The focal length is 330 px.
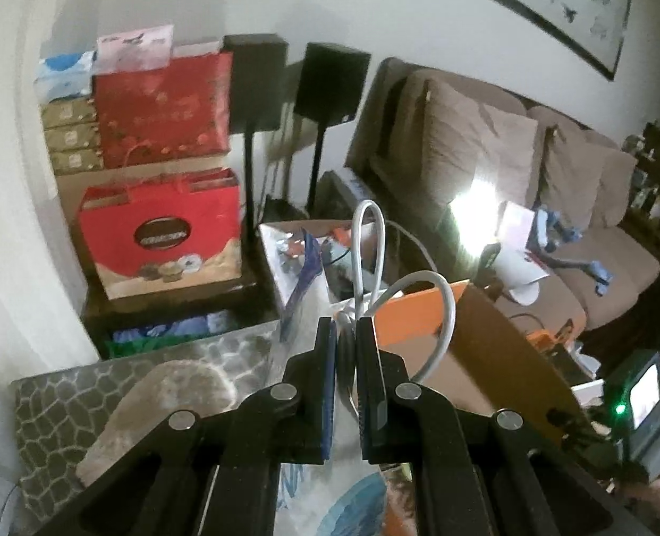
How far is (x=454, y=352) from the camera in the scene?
43.7 centimetres

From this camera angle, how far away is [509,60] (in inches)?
40.88

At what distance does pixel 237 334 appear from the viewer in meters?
0.410

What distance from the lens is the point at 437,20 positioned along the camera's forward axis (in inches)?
34.56

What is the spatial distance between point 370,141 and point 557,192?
86.8 centimetres

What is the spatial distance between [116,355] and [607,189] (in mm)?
2233

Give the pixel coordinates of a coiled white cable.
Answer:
(402, 298)

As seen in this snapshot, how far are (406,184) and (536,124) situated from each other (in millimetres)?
686

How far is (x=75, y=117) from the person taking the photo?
0.436 metres

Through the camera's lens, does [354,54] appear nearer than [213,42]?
No

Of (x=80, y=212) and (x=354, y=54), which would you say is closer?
(x=80, y=212)

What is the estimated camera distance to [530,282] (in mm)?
773

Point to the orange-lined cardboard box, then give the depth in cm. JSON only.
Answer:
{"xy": [484, 343], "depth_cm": 41.1}

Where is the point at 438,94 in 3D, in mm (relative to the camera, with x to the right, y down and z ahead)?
(325, -522, 855)

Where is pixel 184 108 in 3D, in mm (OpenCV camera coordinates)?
(-278, -293, 521)

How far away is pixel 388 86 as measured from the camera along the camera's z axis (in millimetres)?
969

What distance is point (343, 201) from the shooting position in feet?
3.507

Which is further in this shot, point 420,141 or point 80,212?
point 420,141

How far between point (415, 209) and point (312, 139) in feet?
1.571
